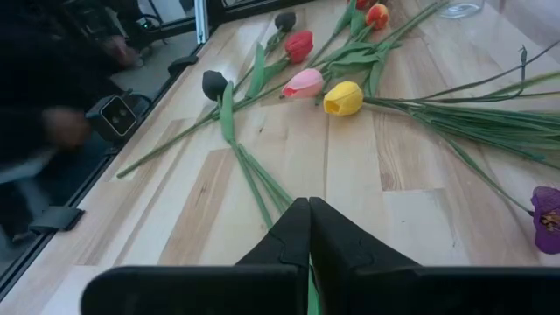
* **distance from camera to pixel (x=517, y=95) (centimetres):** 25.4
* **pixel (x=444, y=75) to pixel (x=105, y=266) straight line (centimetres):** 38.0
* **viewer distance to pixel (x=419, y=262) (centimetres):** 17.5
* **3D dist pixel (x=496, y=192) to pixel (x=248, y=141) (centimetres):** 22.6
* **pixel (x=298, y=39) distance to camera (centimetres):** 40.5
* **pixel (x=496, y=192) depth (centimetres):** 19.4
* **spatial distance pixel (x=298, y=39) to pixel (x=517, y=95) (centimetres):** 26.7
